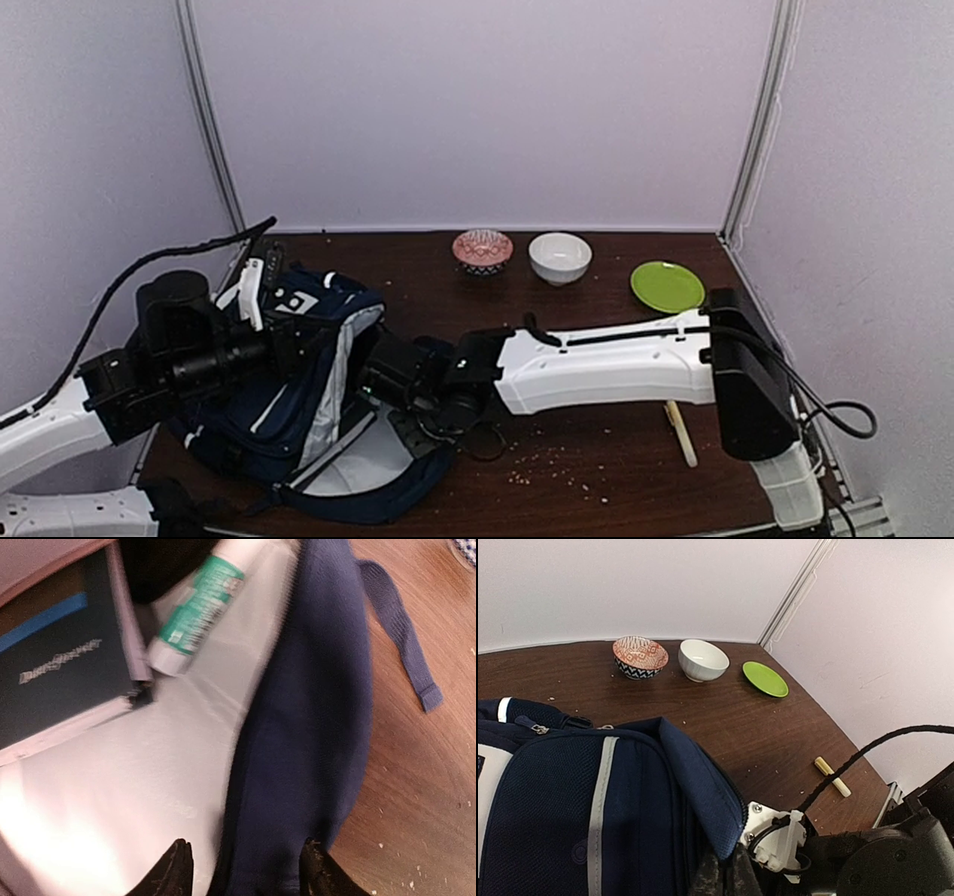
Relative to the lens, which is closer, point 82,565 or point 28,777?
point 82,565

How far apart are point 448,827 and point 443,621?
191 millimetres

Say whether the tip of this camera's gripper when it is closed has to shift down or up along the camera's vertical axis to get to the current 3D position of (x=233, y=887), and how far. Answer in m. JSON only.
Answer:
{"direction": "down", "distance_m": 0.054}

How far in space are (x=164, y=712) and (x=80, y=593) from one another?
0.086m

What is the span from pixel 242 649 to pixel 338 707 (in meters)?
0.071

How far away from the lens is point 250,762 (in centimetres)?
14.7

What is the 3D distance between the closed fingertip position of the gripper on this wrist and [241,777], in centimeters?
5.7

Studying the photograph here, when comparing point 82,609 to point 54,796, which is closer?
point 82,609

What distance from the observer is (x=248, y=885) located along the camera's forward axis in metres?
0.134

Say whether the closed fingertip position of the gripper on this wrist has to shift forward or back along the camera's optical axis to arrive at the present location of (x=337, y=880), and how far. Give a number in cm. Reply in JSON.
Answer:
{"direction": "back", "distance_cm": 3.4}

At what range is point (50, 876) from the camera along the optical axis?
0.129 metres

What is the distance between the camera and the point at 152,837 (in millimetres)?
140

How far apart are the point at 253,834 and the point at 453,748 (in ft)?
0.596

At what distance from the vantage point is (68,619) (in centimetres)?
9.9

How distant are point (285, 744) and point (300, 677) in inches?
1.70

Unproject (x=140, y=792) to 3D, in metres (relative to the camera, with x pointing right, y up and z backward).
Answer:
(-0.063, -0.047, -0.144)

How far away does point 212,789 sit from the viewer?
0.482ft

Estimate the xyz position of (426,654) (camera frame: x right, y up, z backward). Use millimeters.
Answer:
(158, 53, -171)

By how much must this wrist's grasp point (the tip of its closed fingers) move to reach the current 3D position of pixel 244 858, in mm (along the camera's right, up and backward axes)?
(0, -32, -45)

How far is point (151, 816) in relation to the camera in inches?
5.60

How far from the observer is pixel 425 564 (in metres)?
0.189

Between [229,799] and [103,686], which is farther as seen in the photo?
[229,799]

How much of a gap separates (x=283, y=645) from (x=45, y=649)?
139 millimetres

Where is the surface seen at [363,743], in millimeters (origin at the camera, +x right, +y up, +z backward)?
(80, -18, -152)

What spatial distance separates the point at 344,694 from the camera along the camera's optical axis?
0.506ft
